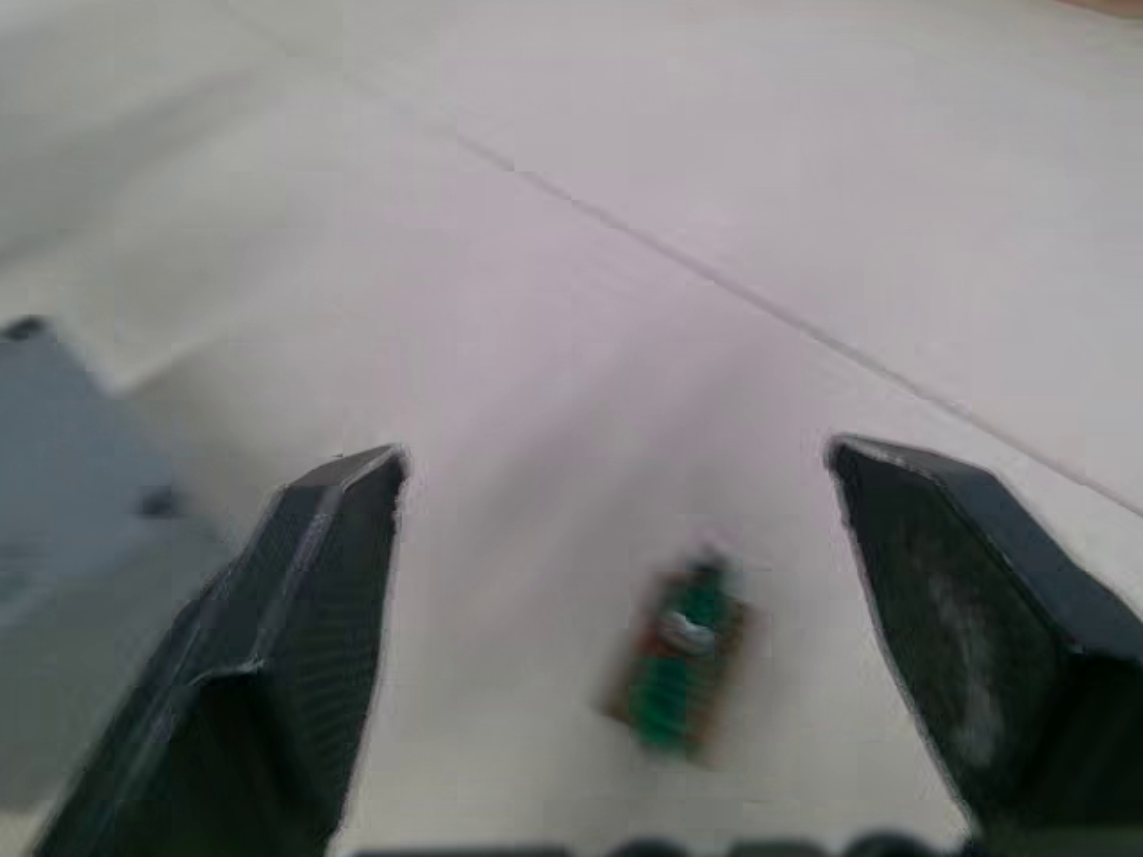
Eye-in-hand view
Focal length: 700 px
Question: More than 0.01 m wide: is that true of the green strip seen at 679,675?
A. No B. Yes
Answer: B

Question: The green strip seen at 679,675 length?
A. 0.046 m B. 0.136 m C. 0.079 m D. 0.026 m
Answer: A

Question: So how far away from us is the green strip seen at 679,675 in this picture?
A. 0.058 m B. 0.094 m C. 0.153 m D. 0.036 m
Answer: C

